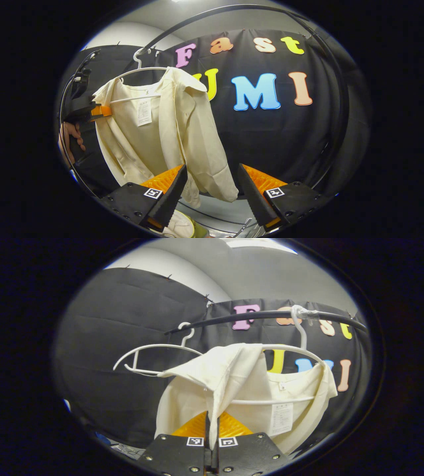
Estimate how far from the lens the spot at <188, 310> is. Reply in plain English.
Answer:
97.5 cm from the camera.
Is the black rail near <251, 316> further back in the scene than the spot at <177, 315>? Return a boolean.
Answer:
false
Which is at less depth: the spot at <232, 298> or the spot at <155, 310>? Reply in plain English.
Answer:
The spot at <155, 310> is closer to the camera.
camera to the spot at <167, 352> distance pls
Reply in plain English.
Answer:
Roughly 81.5 cm.
